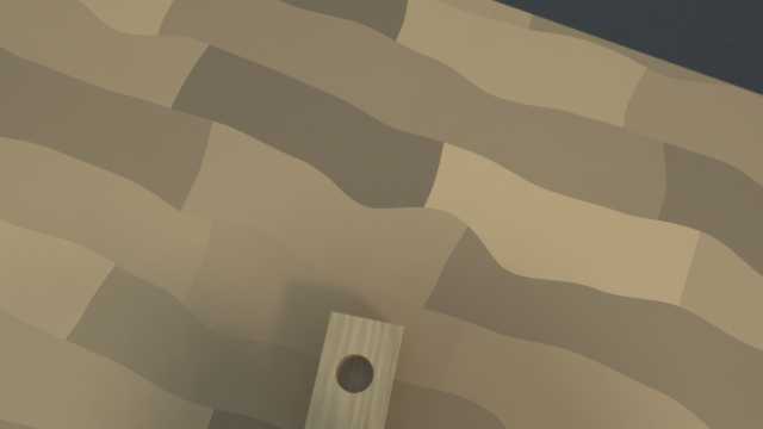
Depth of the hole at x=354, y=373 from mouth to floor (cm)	1.9
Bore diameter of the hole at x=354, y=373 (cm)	2.0
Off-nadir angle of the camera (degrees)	16
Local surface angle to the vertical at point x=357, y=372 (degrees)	90
